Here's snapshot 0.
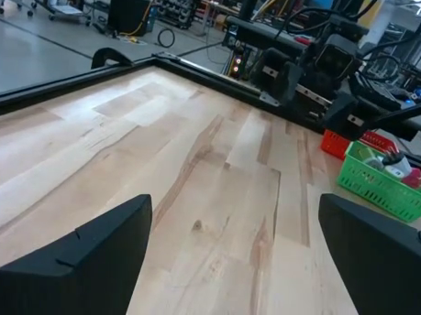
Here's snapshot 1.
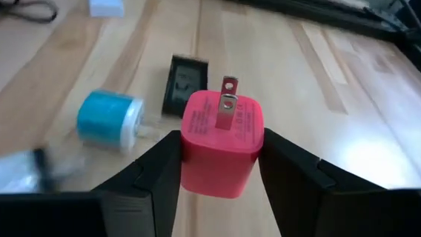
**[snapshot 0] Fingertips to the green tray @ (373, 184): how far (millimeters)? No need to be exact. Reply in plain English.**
Close to 446 mm.

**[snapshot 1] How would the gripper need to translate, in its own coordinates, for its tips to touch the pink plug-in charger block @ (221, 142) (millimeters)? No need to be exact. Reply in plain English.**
4 mm to the left, 9 mm up and 15 mm back, gripper frame.

